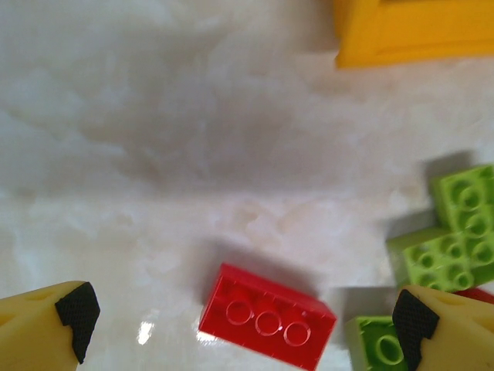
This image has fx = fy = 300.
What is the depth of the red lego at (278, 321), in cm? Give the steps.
True size ≈ 6.5 cm
Edge pixels: (210, 296), (328, 340)
Apparent size = √((328 − 210)² + (340 − 296)²) = 126 px
Distance = focal length × true size ÷ apparent size = 300 × 6.5 ÷ 126 = 15.5 cm
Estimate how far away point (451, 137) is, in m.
0.176
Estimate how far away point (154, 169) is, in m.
0.168
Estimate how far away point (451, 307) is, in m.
0.074
